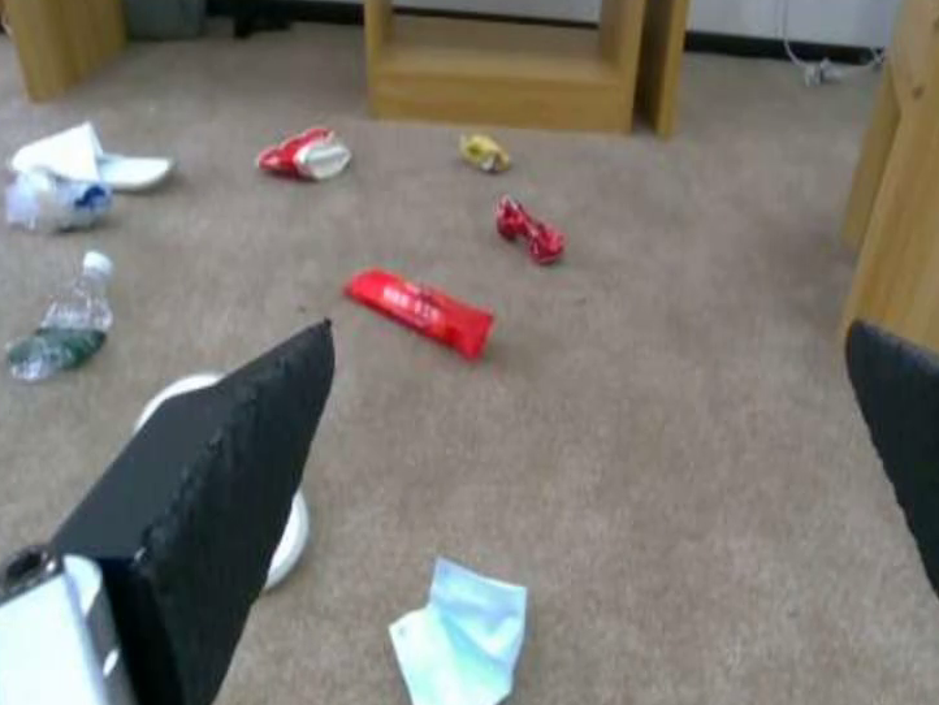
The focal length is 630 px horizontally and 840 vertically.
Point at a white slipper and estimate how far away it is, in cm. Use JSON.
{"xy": [69, 154], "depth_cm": 104.8}
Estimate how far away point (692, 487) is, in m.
0.701
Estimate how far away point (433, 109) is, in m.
1.372
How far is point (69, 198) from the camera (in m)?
0.926
